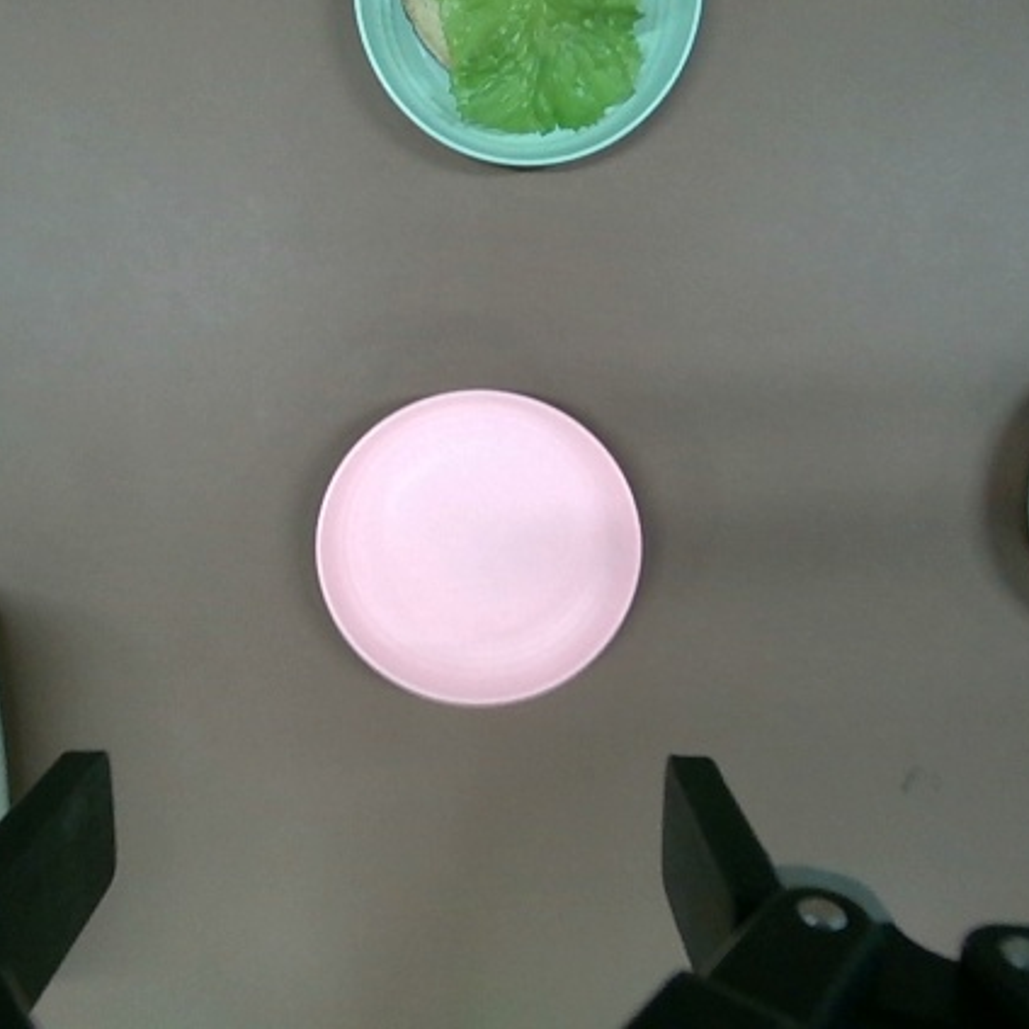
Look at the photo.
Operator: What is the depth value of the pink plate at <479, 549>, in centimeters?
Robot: 60.7 centimeters
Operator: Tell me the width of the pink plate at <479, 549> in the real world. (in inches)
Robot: 8.0 inches
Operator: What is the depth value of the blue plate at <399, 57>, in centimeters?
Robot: 55.3 centimeters
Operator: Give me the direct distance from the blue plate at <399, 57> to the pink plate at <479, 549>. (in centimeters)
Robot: 30.4 centimeters
